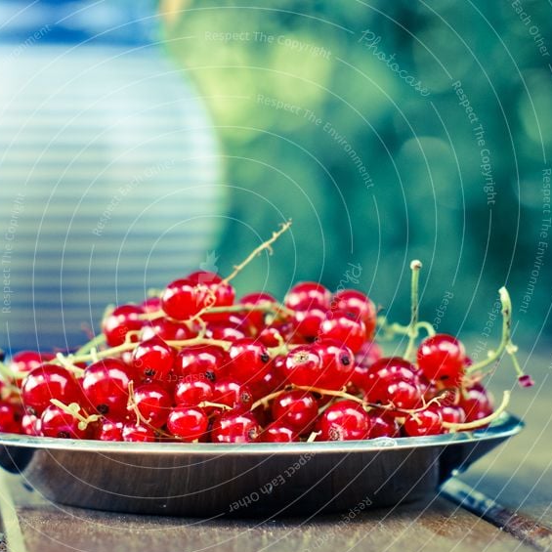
**Question:** Which of these two is further from the camera: the silver bowl @ (238,473), the thin stalk @ (413,309)?
**Answer:** The thin stalk

**Question:** will need to grip the thin stalk @ (413,309), how wide is it
**Answer:** 0.2cm

**Question:** Tell me how far it is between the cluster of redcurrants @ (232,373) and the berry stem @ (135,344).
**Answer:** 2.6cm

